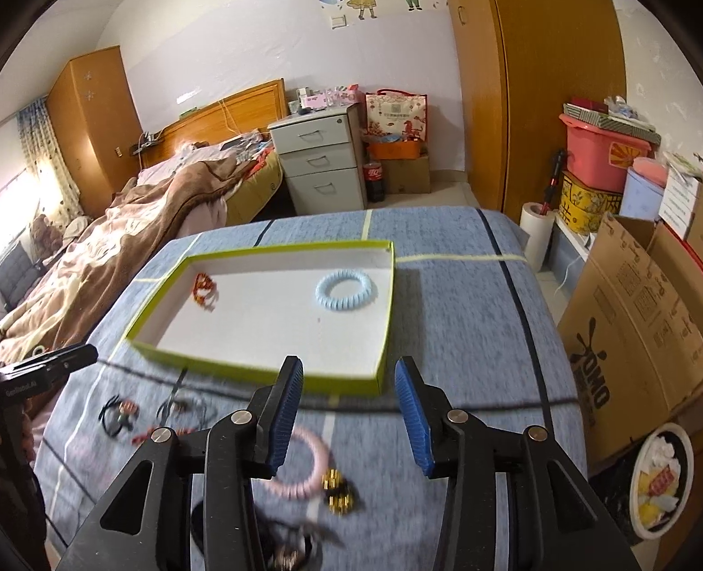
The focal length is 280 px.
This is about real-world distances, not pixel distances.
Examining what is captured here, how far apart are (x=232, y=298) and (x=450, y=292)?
9.02 inches

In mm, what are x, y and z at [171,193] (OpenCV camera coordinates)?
(-623, -328, 780)

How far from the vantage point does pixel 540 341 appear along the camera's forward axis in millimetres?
184

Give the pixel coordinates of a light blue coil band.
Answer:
(344, 290)

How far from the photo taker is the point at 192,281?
0.333 m

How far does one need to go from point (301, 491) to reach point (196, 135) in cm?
215.5

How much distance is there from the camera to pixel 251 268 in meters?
0.318

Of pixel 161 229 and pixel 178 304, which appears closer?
pixel 178 304

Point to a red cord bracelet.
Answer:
[205,288]

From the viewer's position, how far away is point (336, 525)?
0.118 meters

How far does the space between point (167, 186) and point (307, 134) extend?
74.6 cm

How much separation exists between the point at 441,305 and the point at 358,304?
0.244 feet

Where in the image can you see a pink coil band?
(304, 465)

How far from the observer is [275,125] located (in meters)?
1.129

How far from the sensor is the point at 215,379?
0.691 ft

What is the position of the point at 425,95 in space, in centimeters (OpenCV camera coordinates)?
(40.3, -102.9, 120.0)

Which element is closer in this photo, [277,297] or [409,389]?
[409,389]

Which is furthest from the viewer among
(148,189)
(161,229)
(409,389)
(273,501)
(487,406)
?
(148,189)

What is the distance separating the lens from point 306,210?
1.450 meters

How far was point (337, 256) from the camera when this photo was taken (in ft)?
0.940
